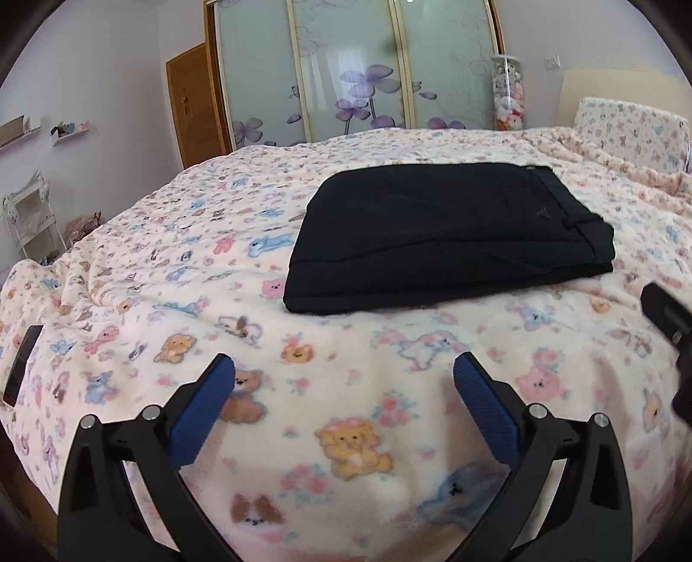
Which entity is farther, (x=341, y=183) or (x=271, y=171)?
(x=271, y=171)

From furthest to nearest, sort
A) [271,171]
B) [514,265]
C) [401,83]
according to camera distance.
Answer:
[401,83]
[271,171]
[514,265]

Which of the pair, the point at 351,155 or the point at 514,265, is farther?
the point at 351,155

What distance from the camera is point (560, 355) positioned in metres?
0.110

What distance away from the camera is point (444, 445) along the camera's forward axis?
0.088 meters

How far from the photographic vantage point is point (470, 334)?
0.150 meters

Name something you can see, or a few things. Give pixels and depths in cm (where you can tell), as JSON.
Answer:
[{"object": "wooden door", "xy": [195, 104], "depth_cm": 219.6}, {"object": "dark phone", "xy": [22, 365]}]

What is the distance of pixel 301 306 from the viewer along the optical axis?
18.6 centimetres

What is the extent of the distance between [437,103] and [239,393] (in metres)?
2.333

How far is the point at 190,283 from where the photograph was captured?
240 millimetres

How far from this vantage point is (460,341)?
0.465 ft

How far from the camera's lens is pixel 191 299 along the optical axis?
21.9 centimetres

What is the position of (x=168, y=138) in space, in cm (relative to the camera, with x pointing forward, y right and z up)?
(237.0, -217.2, 178.2)

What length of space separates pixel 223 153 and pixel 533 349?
8.580ft

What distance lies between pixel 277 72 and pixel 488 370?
2456mm

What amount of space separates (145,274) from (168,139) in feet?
10.815

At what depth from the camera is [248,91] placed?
175.7 cm

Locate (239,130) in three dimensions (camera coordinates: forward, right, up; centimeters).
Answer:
(198.2, -96.1, 138.2)
